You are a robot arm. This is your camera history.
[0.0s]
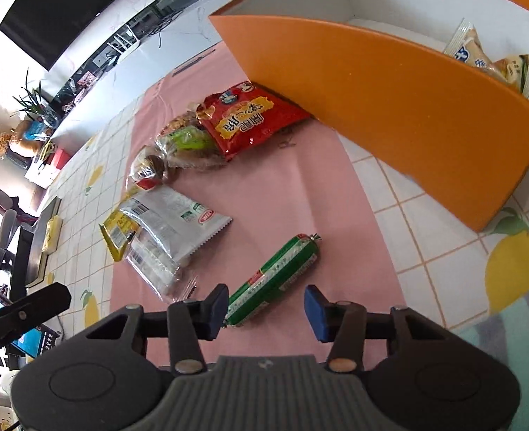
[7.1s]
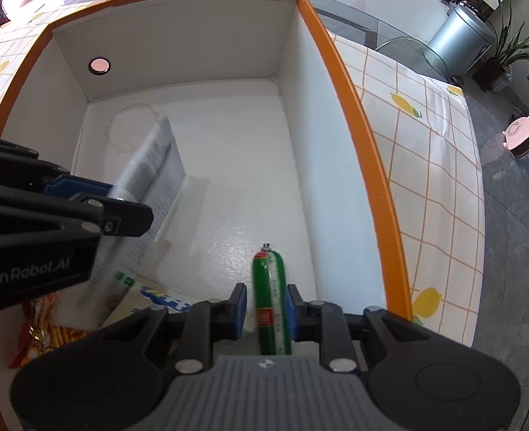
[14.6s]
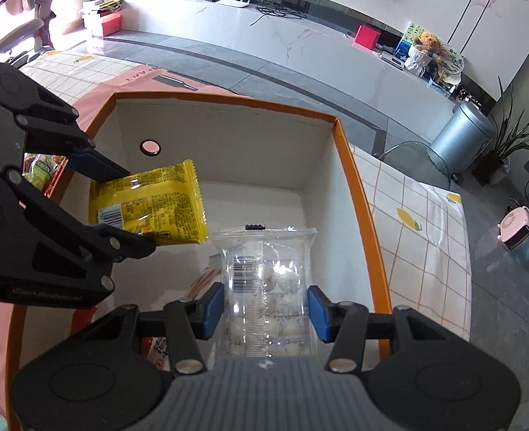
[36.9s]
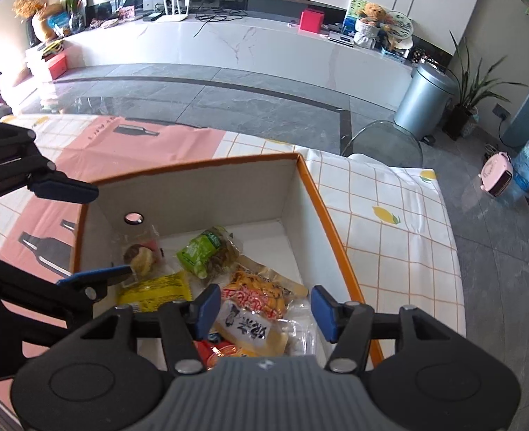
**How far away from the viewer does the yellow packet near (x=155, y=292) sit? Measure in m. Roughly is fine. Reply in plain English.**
Maybe 0.25 metres.

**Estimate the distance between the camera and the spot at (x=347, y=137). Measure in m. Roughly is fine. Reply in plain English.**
Somewhere near 1.14 metres.

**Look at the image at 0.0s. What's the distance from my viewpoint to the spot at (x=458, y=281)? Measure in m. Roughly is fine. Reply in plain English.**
Approximately 0.13 metres.

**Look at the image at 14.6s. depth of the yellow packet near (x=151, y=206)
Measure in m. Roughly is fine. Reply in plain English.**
The yellow packet near (x=151, y=206) sits about 0.16 metres away.

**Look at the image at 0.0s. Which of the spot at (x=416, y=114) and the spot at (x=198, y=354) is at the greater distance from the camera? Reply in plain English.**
Probably the spot at (x=416, y=114).

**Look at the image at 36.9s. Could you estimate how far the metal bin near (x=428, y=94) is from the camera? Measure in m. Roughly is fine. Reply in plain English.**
It's 1.04 metres away.

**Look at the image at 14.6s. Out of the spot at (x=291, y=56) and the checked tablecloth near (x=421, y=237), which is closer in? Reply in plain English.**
The checked tablecloth near (x=421, y=237), it seems.

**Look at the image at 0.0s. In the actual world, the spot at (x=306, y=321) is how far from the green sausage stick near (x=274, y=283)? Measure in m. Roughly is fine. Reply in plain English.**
About 0.04 metres apart.

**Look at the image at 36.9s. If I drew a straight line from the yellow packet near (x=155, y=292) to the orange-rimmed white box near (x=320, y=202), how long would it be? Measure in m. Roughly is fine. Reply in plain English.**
Just about 0.19 metres.

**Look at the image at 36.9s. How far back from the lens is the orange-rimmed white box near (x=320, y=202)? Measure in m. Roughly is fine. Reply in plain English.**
Looks like 0.22 metres.

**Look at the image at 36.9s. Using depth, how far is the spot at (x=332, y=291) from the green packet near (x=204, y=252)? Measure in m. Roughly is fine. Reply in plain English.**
Around 0.13 metres.

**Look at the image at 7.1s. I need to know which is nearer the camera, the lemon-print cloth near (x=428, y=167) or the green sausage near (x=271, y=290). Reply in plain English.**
Closer: the green sausage

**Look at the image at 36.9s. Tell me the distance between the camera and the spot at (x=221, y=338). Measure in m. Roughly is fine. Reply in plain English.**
Depth: 0.22 metres.

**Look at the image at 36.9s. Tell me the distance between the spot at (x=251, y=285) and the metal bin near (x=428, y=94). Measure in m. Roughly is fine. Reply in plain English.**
I'd say 1.34 metres.

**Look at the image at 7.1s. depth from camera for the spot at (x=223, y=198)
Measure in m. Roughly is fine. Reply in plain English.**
The spot at (x=223, y=198) sits about 0.21 metres away.

